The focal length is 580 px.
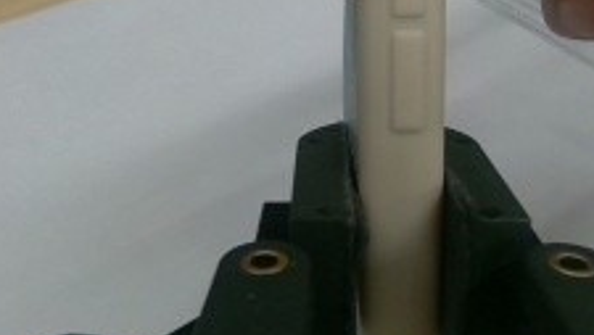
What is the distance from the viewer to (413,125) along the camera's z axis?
3.32 inches

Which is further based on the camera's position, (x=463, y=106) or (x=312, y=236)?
(x=463, y=106)

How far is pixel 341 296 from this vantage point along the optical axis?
8.1cm

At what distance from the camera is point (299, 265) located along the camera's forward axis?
7.2 cm

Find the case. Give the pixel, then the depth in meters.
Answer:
(402,85), 0.083 meters

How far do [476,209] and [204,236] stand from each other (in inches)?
6.54

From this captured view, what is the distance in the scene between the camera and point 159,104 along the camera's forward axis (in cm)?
28.8

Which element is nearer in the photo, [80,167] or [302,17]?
[80,167]

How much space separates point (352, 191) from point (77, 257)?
17.1 centimetres

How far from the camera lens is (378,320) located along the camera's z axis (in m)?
0.090

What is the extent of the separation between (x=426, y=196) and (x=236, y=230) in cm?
15.4

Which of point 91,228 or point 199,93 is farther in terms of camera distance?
point 199,93

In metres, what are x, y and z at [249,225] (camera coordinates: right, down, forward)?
(-0.019, 0.023, 0.234)

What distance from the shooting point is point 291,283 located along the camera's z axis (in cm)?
6.9

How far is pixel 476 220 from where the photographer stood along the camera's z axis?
76mm

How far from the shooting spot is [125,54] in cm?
31.8

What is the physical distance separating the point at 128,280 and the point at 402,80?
6.60 inches

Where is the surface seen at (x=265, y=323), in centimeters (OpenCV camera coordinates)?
(-0.3, 1.7, 6.3)
